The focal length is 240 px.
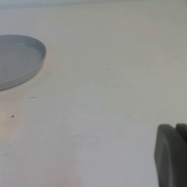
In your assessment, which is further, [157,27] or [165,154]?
[157,27]

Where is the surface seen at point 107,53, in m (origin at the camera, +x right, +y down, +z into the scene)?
(0.029, -0.084, 0.500)

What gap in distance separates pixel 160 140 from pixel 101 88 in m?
0.287

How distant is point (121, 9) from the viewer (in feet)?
2.374

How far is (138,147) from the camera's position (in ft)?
0.978

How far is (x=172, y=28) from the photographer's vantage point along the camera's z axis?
23.61 inches

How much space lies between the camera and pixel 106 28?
2.006 ft

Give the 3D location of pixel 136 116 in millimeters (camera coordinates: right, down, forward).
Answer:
(62, 33, 344)

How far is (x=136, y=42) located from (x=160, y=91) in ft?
0.611

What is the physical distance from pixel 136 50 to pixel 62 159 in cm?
31.0

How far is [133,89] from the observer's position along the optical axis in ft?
1.298

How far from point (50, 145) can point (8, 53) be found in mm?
275

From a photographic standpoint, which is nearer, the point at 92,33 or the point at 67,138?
the point at 67,138

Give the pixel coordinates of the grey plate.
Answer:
(0, 60)

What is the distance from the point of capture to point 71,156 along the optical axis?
0.287 m

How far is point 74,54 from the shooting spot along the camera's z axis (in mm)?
501

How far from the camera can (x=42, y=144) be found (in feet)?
0.991

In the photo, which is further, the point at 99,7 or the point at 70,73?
the point at 99,7
